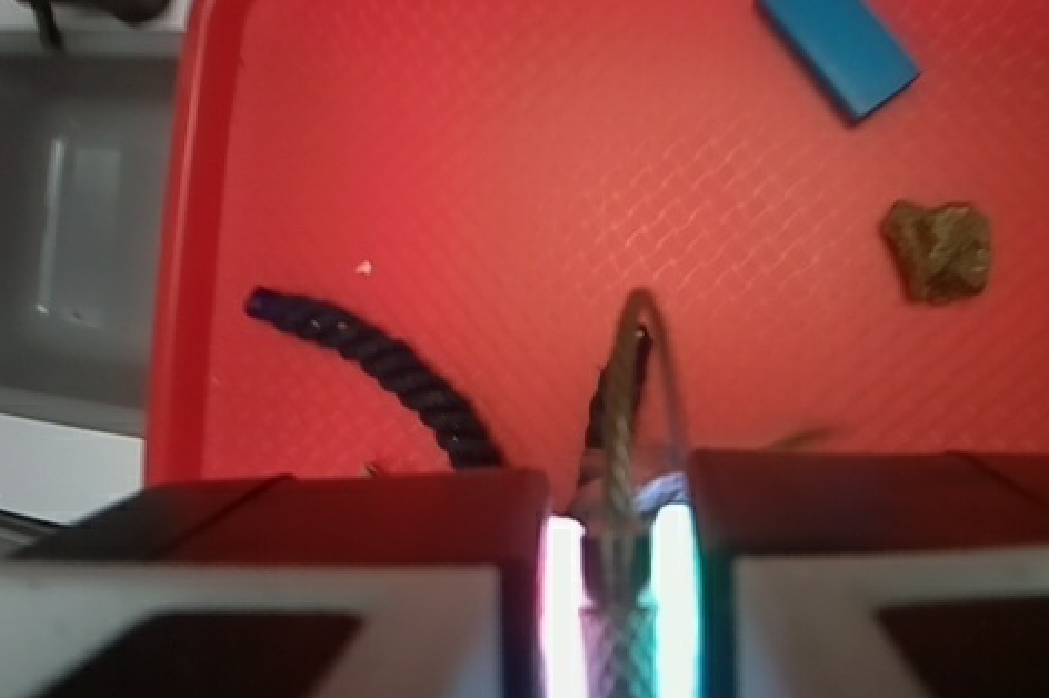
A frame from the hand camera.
Question: If a pan meant to centre the small brown-grey rock at [938, 243] went the wrong way, which edge of the view would the small brown-grey rock at [938, 243] drift toward, right or left?
[a] right
[b] left
Answer: [a]

Question: If a loop walks image rows from top to bottom, which of the blue block at [810, 1] or the small brown-grey rock at [938, 243] does it hit first?
[a] the small brown-grey rock
[b] the blue block
Answer: [b]

Question: Which side of the blue block at [810, 1] would you tap to send it toward the middle of the picture, left or right?
[a] left
[b] right
Answer: [b]

